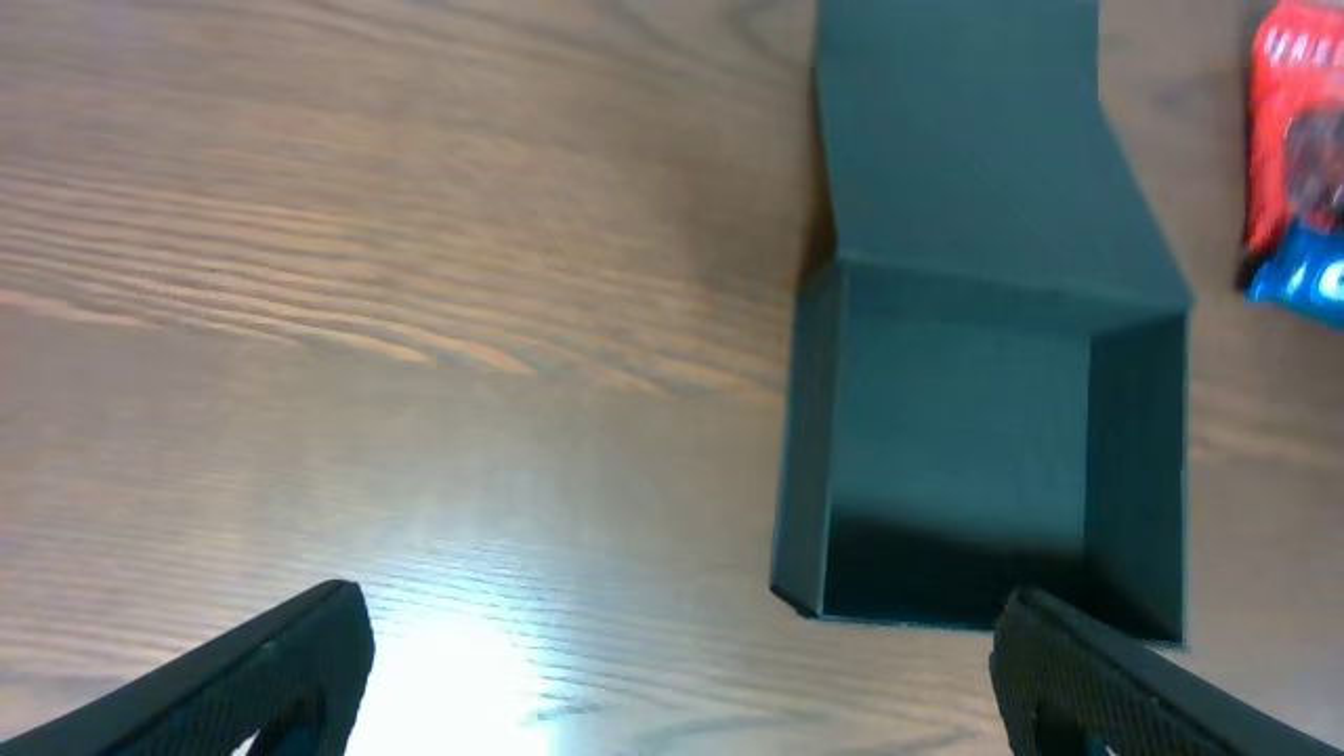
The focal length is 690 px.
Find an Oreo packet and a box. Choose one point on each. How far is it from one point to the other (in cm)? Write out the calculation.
Oreo packet: pixel (1298, 276), depth ≈ 42.6 cm
Box: pixel (981, 481), depth ≈ 42.1 cm
Gap in the image plane ≈ 24.2 cm
Depth gap = 42.6 - 42.1 = 0.5 cm
Total distance = √(gap in the image plane² + depth gap²) = √(24.2² + 0.5²) = 24.2 cm
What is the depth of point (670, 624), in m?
0.39
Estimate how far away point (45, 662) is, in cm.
36.0
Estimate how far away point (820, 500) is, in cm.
33.8
